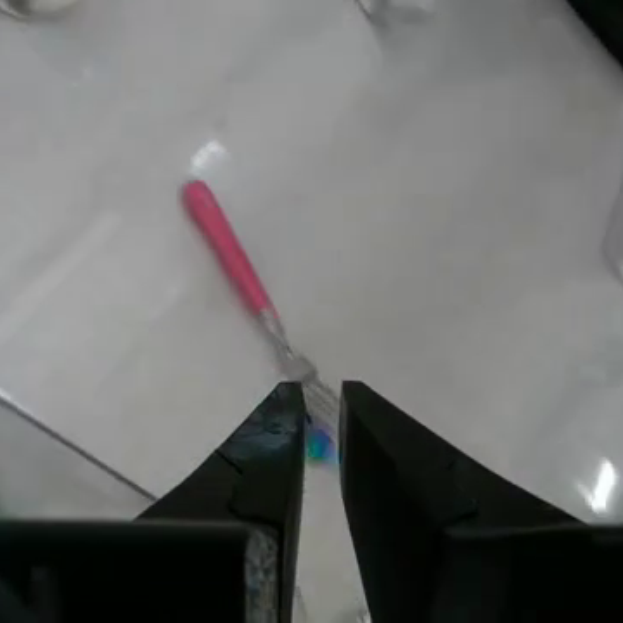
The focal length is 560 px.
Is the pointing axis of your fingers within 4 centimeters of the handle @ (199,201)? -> no
